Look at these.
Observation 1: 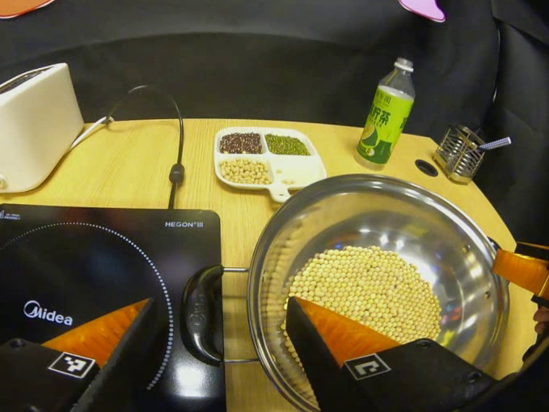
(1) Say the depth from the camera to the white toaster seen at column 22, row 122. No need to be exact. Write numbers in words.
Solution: nineteen centimetres
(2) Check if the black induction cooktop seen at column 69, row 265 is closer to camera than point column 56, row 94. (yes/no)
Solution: yes
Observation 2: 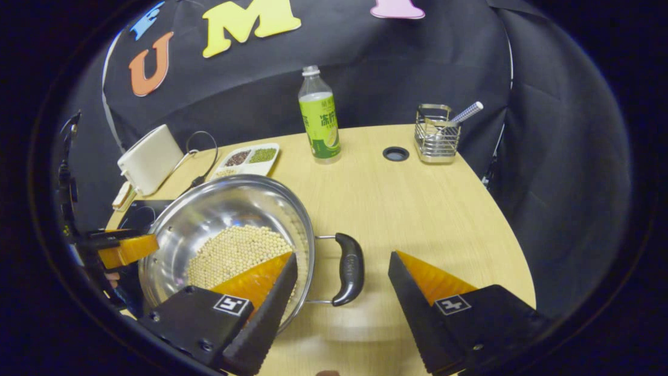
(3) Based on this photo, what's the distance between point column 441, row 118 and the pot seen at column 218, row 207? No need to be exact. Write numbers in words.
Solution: forty-seven centimetres
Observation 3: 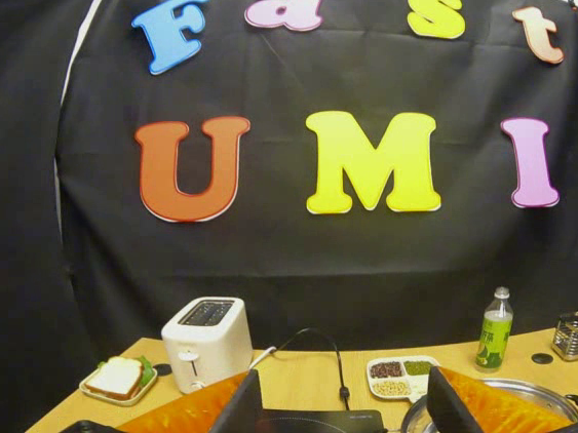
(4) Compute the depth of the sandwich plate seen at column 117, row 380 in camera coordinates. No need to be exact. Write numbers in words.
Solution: forty-nine centimetres
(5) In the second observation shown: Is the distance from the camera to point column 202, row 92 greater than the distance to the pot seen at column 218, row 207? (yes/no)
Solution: yes
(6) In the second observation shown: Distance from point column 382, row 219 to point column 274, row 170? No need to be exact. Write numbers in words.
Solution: twenty-six centimetres
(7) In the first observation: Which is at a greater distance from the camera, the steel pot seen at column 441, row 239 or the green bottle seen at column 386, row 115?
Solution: the green bottle
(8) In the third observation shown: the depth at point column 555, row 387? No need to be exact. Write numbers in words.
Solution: thirty-nine centimetres
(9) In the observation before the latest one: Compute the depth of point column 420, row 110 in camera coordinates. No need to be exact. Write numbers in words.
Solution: thirty-four centimetres
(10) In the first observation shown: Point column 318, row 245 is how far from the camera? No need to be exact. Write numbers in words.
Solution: twenty-four centimetres
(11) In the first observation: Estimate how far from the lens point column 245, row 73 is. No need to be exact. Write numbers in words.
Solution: forty-nine centimetres
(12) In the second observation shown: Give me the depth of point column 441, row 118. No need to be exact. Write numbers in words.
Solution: thirty-four centimetres
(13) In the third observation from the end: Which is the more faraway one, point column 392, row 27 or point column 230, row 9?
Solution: point column 392, row 27
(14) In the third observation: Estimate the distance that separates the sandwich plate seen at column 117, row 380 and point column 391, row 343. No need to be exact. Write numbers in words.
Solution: sixty-nine centimetres
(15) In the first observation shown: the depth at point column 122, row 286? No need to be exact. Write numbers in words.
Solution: sixteen centimetres
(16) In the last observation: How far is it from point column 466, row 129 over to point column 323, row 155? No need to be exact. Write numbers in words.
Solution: forty-one centimetres
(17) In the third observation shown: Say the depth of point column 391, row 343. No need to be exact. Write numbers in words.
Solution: eighty centimetres
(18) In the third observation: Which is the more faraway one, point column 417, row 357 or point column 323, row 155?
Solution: point column 323, row 155
